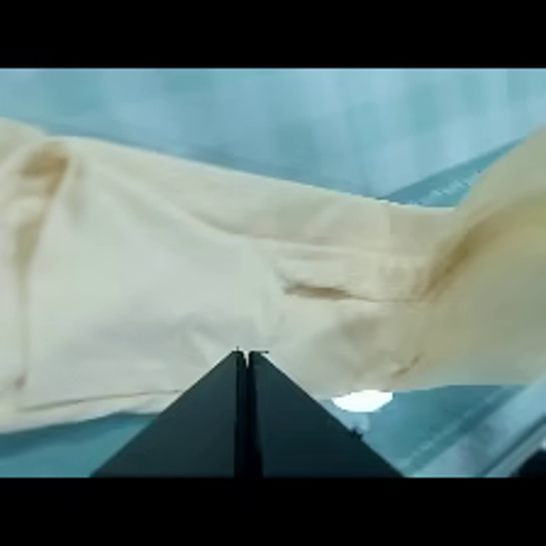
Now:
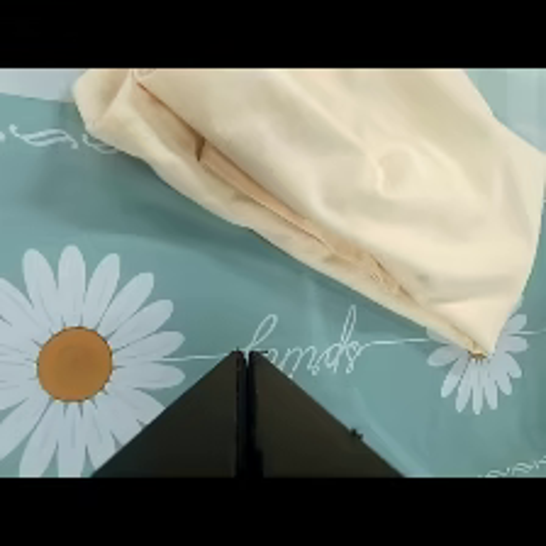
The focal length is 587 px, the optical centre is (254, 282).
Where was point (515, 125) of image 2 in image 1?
[331, 172]
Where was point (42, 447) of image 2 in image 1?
out of view
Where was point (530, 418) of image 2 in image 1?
[396, 422]
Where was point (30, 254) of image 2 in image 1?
out of view
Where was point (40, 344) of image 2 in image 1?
out of view
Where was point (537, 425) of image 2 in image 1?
[404, 424]
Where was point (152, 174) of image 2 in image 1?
out of view
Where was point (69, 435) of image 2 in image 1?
out of view
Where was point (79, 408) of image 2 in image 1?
out of view
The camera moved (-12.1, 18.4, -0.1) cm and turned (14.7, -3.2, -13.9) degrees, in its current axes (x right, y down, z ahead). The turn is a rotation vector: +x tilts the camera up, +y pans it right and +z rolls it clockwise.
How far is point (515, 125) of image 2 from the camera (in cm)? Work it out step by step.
Match in image 1: (331, 172)
Lens distortion: small
With the camera's turn undone = (331, 172) rotated by (-14.7, 3.2, 13.9) degrees = (369, 348)
Shift in y = 348 − 125 = 223 px
Pixels from centre = 348 − 282 = 66 px
Depth = (focal length × move down − pixels from centre × move ahead) ÷ shift = (587 × 18.4 − 66 × (-0.1)) ÷ 223 = (10800.8 − (-6.6)) ÷ 223 = 10807.4 ÷ 223 = 48.5 cm
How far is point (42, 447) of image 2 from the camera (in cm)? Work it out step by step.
Match in image 1: out of view, so can't triangulate
Depth by eye ≈ 28.9 cm
